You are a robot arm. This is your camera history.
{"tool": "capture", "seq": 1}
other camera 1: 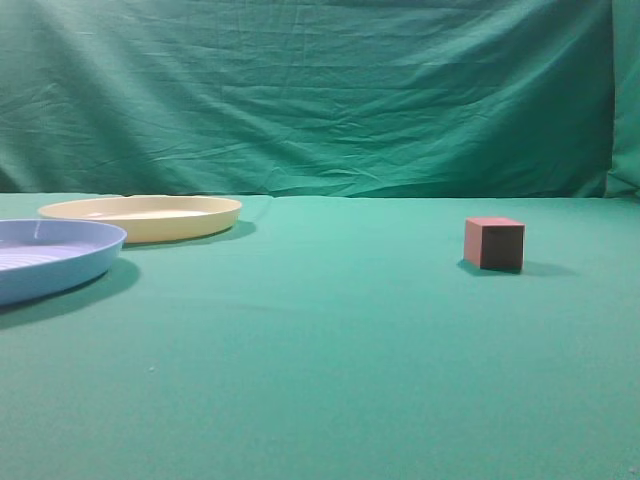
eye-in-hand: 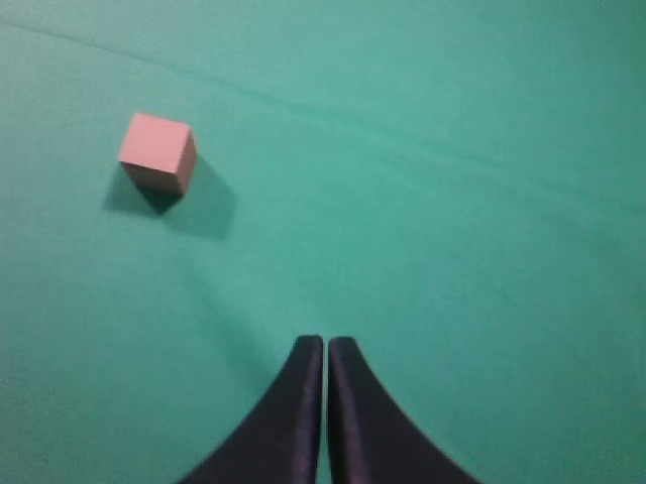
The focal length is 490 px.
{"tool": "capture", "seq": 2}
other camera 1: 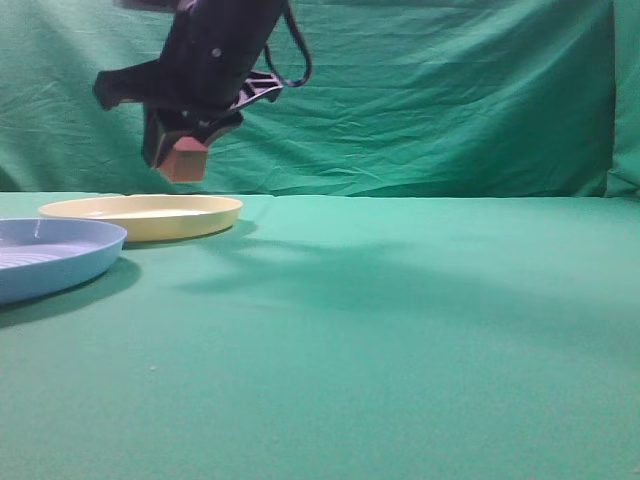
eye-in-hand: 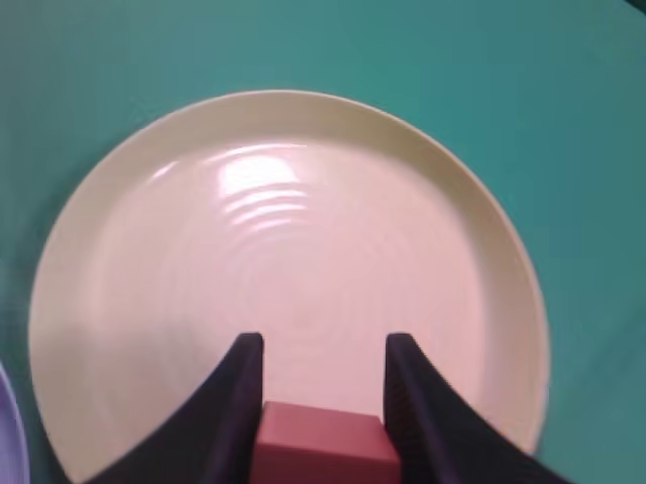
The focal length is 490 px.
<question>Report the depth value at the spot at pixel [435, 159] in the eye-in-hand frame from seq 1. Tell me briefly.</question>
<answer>32.4 cm, roughly.</answer>
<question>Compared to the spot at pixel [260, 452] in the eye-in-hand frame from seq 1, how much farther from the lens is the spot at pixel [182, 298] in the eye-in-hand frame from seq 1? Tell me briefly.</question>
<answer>Just about 20.5 cm.</answer>
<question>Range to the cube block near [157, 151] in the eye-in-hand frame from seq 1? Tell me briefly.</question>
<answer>Roughly 26.8 cm.</answer>
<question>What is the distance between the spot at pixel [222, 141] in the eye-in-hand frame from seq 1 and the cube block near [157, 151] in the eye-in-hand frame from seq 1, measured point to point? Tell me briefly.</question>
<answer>5.1 cm</answer>
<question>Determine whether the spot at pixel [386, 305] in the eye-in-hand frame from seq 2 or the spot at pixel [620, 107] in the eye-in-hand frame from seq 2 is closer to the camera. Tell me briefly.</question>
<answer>The spot at pixel [386, 305] in the eye-in-hand frame from seq 2 is nearer.</answer>
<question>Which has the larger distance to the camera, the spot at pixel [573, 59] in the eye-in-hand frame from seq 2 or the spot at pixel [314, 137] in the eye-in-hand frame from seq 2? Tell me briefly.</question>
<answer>Probably the spot at pixel [573, 59] in the eye-in-hand frame from seq 2.</answer>
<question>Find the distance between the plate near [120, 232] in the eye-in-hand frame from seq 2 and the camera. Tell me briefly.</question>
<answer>Estimated at 21.3 cm.</answer>
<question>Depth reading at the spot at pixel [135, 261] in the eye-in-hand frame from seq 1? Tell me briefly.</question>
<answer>Its depth is about 27.9 cm.</answer>
